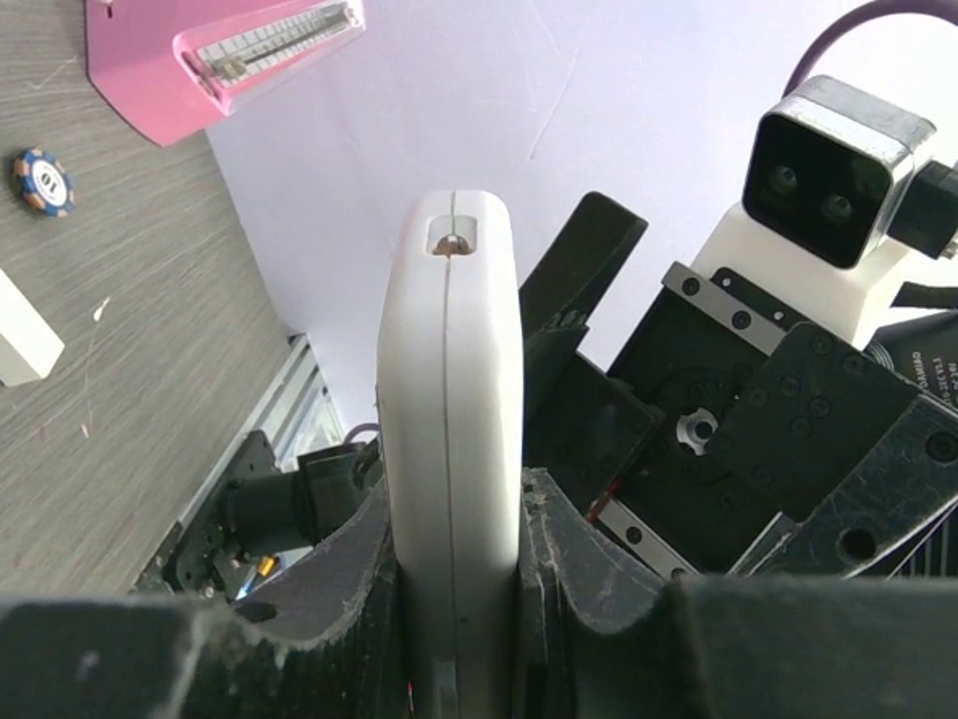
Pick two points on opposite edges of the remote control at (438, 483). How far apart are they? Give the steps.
Physical size ≈ 1.6 cm
Opposite edges: (386, 483), (521, 483)
Size in the image = 521 − 386 = 135 px
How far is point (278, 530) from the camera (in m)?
0.538
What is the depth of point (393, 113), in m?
0.712
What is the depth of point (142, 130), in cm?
55.7
